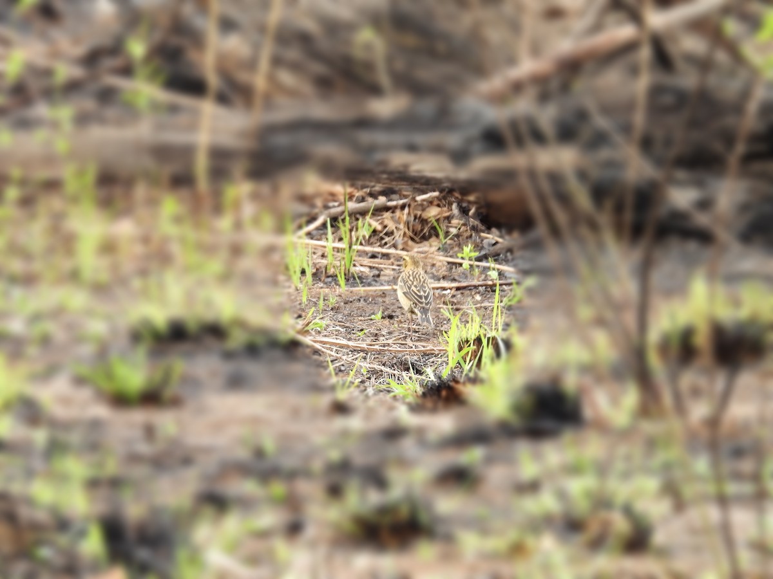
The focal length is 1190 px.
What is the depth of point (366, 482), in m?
1.344
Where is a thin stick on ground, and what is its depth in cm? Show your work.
Pixel: (400, 251)
Opposite edges: (277, 238), (516, 270)
Apparent size = √((516 - 277)² + (270 - 238)²) = 241 px
True size ≈ 47.8 cm
Distance = focal length · true size / apparent size = 1190 · 47.8 / 241 = 236.0 cm
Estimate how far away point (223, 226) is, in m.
1.348
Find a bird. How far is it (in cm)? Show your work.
Pixel: (415, 290)
Opposite edges: (406, 255), (422, 323)
Apparent size = √((422 - 406)² + (323 - 255)²) = 70 px
True size ≈ 15.1 cm
Distance = focal length · true size / apparent size = 1190 · 15.1 / 70 = 256.7 cm
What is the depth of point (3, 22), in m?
1.338
